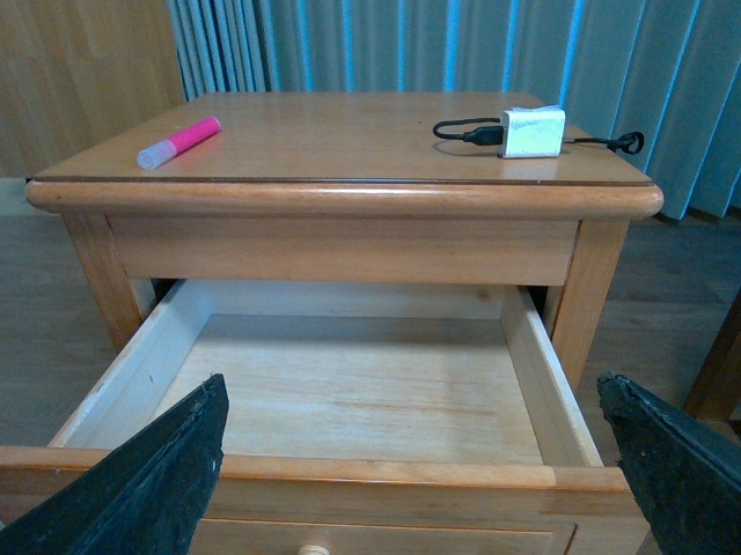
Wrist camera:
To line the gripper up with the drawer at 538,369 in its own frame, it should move 0.130 m right and 0.184 m down.
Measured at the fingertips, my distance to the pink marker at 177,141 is 0.379 m.
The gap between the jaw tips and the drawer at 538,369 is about 0.314 m.
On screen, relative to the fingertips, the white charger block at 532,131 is higher.
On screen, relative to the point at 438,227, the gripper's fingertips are lower.
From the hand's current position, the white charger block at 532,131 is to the right.
